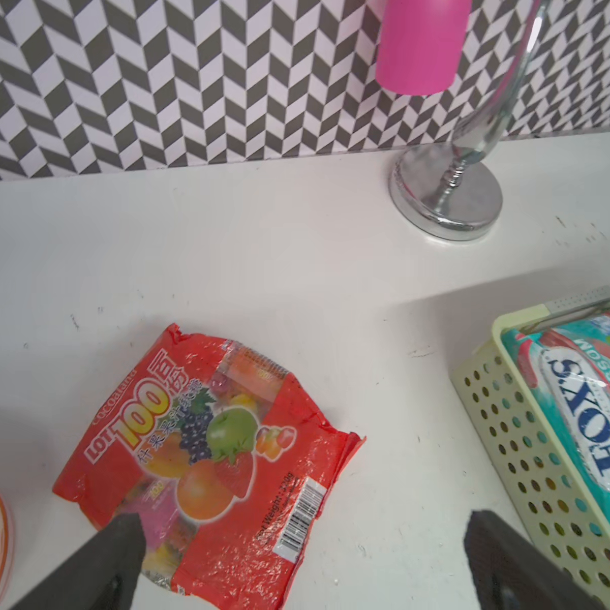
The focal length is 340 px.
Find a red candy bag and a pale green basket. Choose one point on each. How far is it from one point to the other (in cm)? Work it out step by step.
Red candy bag: pixel (210, 448), depth ≈ 24.1 cm
Pale green basket: pixel (572, 535), depth ≈ 24.1 cm
Difference in the image plane ≈ 26.1 cm
Depth difference = 24.1 − 24.1 = 0.0 cm
Distance = √(difference in the image plane² + depth difference²) = √(26.1² + 0.0²) = 26.1 cm
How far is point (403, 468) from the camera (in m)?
0.293
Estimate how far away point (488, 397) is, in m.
0.290
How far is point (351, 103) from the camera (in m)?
0.429
